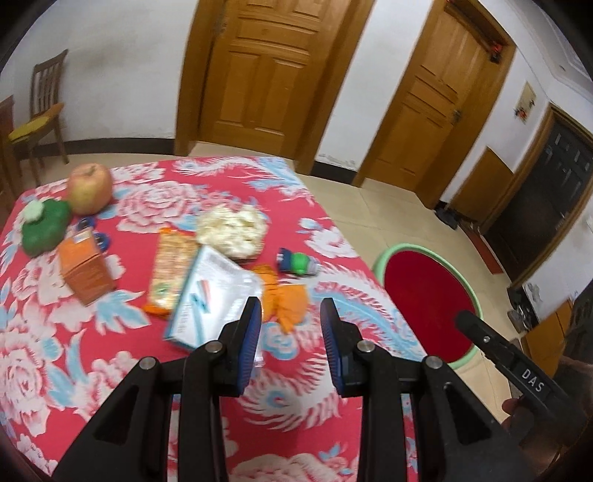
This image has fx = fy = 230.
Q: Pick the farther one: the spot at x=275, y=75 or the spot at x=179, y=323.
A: the spot at x=275, y=75
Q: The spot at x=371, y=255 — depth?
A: 1.21 meters
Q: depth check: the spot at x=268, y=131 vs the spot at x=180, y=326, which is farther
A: the spot at x=268, y=131
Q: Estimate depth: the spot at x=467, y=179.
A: 1.67 meters
